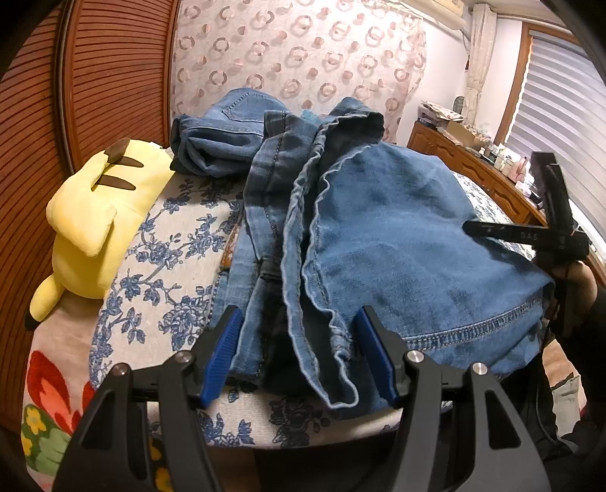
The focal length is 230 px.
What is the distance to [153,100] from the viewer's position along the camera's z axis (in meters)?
0.739

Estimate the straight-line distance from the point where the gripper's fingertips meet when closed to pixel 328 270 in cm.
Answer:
2.9

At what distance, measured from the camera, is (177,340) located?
0.375 feet

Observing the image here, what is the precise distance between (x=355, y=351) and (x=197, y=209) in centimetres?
18.1

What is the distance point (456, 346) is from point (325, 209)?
0.130 meters

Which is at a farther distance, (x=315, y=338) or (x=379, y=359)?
(x=315, y=338)

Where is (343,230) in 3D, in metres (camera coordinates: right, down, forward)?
(0.030, -0.015, 0.163)

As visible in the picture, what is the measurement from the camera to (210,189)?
22.7cm

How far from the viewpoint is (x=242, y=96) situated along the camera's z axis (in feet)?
1.103

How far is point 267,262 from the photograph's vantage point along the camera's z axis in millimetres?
132

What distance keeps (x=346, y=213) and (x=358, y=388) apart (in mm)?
122

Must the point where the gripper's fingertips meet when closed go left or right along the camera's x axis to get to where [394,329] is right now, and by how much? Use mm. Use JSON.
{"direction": "right", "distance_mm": 52}

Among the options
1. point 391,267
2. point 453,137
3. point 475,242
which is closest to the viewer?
point 391,267

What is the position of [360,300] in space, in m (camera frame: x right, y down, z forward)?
(0.033, 0.027, 0.124)

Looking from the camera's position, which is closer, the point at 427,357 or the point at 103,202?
the point at 427,357

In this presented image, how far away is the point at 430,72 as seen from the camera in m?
1.505

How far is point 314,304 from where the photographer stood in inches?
4.39

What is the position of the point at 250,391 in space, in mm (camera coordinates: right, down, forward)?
(-26, 73, 103)

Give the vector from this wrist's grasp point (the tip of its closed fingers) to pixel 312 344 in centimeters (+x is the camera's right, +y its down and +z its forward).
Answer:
(0.5, 0.8, -3.1)

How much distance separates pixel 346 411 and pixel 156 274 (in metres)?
0.147

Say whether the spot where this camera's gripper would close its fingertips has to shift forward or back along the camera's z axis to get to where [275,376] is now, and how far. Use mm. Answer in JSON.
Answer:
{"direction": "back", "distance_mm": 26}

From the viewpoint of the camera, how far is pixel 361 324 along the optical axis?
103 millimetres

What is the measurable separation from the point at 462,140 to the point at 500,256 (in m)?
1.864

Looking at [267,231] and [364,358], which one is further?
[267,231]

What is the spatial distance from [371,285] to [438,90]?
2.630 m

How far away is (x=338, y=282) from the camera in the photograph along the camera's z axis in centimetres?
12.9

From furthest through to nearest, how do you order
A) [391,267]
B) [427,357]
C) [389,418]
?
[391,267], [389,418], [427,357]
